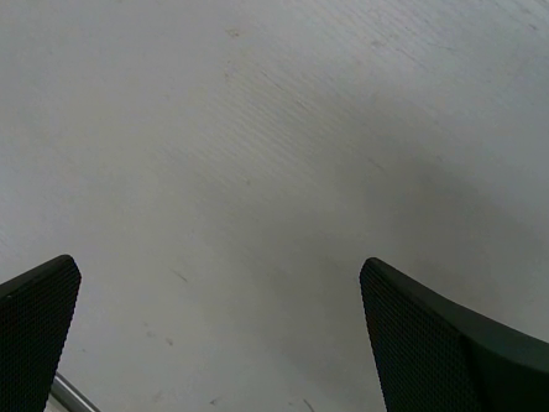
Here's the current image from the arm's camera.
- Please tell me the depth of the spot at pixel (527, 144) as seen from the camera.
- around 0.218 m
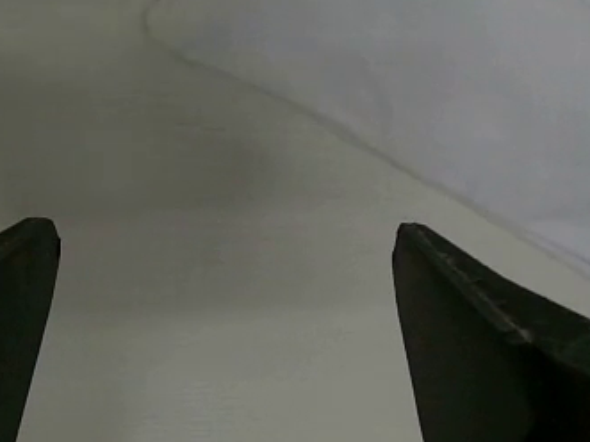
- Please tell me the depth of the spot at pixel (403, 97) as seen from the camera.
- around 0.202 m
